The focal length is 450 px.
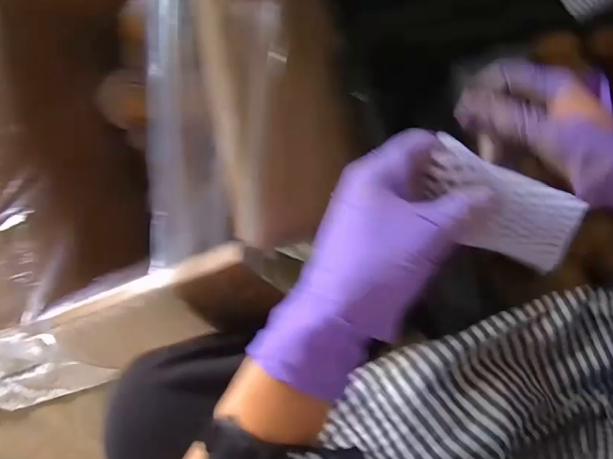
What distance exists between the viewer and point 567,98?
9.38 inches

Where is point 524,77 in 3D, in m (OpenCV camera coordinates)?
(0.139, -0.102, 0.258)

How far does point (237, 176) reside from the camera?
0.324 m

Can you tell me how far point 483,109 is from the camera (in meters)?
0.277

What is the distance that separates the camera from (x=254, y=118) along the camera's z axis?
1.080 feet

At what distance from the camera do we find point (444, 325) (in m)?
0.346

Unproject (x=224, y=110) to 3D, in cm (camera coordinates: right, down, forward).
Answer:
(-6.1, -8.8, 32.3)

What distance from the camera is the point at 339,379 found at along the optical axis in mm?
232

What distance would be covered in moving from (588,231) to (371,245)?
0.364m

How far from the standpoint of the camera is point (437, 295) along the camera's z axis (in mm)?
339

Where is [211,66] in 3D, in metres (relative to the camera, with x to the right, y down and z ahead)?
(-0.073, -0.124, 0.324)

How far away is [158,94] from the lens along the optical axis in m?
0.330

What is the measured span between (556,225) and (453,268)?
0.106 meters

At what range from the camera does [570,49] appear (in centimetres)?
41.9
